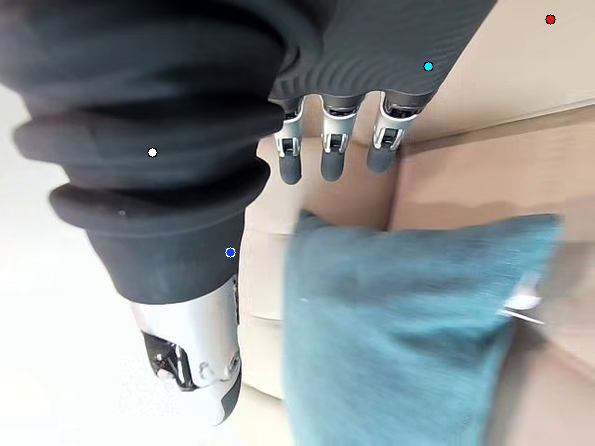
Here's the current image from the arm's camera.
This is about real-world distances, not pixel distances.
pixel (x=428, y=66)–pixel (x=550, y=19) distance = 18.9 cm
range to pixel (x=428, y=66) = 7.5 cm
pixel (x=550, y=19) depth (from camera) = 17.4 cm
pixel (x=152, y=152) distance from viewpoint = 4.9 cm
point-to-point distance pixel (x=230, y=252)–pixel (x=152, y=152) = 3.2 cm
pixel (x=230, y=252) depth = 7.4 cm
